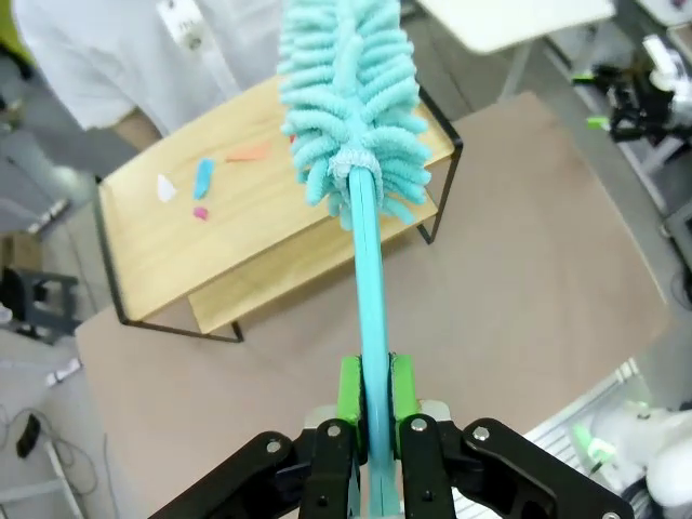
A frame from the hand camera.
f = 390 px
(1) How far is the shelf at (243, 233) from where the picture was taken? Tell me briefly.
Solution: About 39.1cm.
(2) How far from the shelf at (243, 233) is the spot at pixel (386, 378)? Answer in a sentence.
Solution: My estimate is 29.7cm.
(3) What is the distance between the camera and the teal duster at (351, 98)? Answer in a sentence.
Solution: The depth is 14.6cm.
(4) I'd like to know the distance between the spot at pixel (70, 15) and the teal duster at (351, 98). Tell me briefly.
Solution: Somewhere around 50.9cm.
